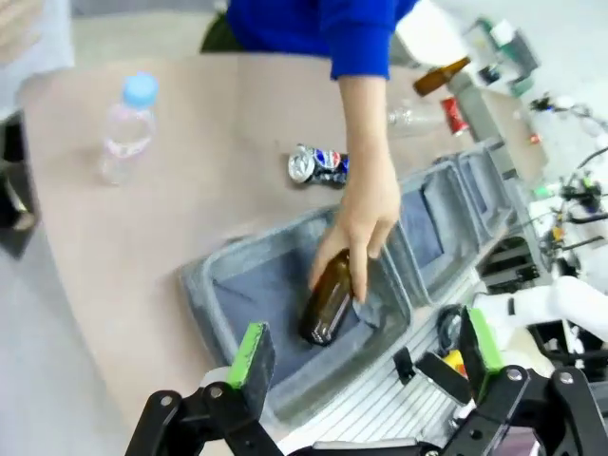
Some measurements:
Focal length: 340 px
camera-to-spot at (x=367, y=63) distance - 38 centimeters.
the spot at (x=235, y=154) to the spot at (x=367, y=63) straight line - 23 centimeters.
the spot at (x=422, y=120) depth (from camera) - 75 centimeters.
